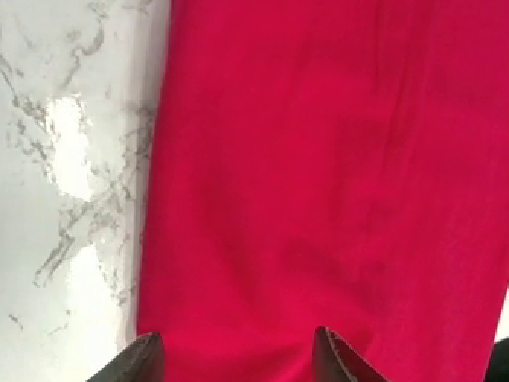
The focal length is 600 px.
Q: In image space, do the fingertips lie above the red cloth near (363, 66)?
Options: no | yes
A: no
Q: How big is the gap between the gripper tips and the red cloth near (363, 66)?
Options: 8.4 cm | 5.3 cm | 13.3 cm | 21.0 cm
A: 13.3 cm
